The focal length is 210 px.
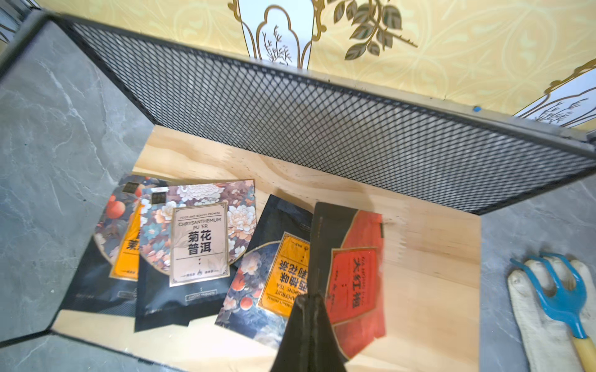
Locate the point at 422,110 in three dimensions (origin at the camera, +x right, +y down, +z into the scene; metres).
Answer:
(0.057, -0.035, 0.101)

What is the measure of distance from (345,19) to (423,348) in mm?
398

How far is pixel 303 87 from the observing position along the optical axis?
0.107 metres

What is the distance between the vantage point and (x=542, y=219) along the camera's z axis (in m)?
0.358

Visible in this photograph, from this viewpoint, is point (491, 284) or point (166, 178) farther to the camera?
point (491, 284)

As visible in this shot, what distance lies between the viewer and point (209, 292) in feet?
0.474

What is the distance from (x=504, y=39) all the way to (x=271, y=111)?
395 millimetres

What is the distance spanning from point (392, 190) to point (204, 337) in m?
0.173

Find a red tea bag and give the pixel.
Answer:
[354,273]

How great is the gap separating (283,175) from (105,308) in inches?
5.76

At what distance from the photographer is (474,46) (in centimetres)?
32.5

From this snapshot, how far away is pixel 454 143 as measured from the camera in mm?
116

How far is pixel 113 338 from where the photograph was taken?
13.7 centimetres

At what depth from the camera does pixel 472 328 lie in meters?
0.152

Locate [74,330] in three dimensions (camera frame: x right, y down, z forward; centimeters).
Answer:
(-15.1, 8.7, 13.7)

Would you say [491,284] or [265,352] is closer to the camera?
[265,352]

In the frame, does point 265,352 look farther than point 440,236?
No

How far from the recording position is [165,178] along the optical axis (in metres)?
0.168
